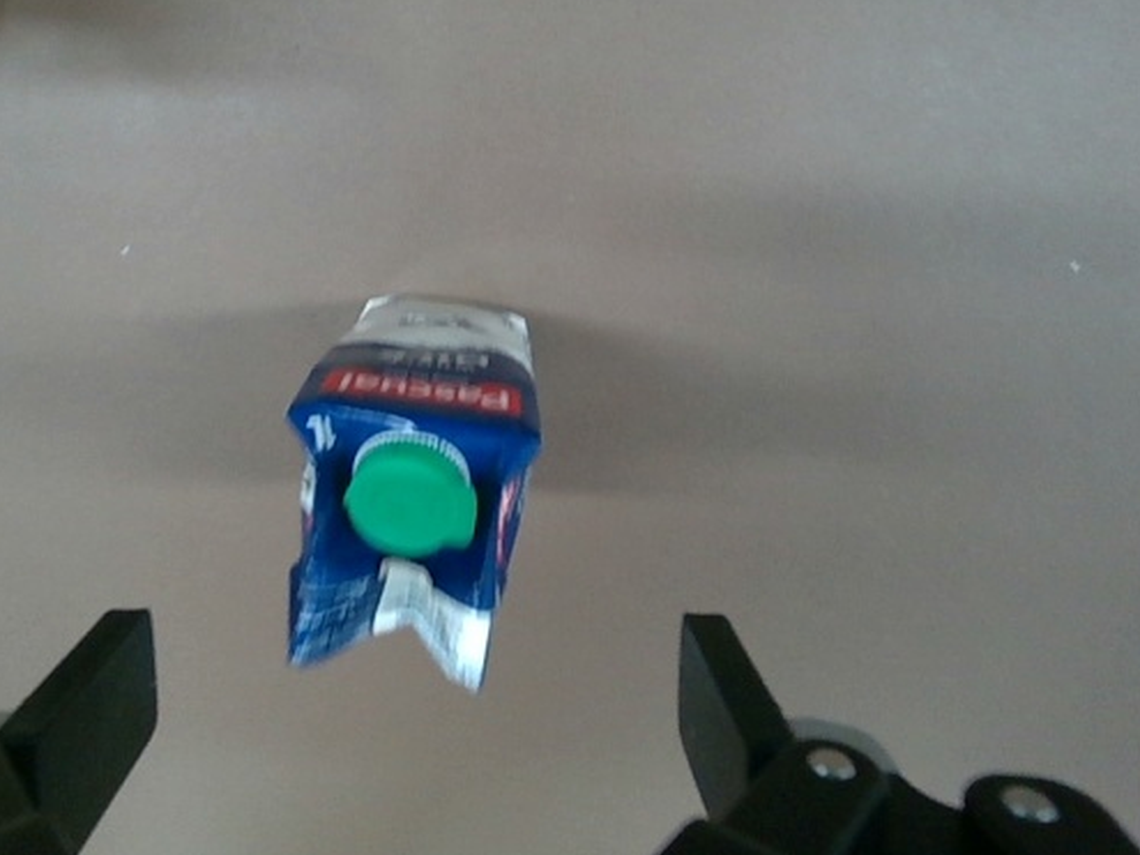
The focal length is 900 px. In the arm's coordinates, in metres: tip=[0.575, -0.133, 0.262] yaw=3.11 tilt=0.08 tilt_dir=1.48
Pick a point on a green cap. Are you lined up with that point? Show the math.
Green cap: pixel (411, 496)
Spot straight below the gripper: (433, 526)
Offset right in the picture ≈ -0.005 m
Offset up in the picture ≈ 0.008 m
Picture right, in the arm's axes = (cos(yaw), sin(yaw)) = (cos(3.11), sin(3.11)) = (-1.000, 0.032)
Picture up, in the arm's axes = (-sin(yaw), cos(yaw)) = (-0.032, -1.000)
Move = offset right · picture right + offset up · picture up = -0.005 · (-1.000, 0.032) + 0.008 · (-0.032, -1.000) = (0.005, -0.008) m
New position = tip + move = (0.575, -0.133) + (0.005, -0.008) = (0.580, -0.141) m
Length of the move = √(0.005² + (-0.008)²) = 0.009 m
Lined up (within 0.02 m)? 0.009 < 0.02, so yes
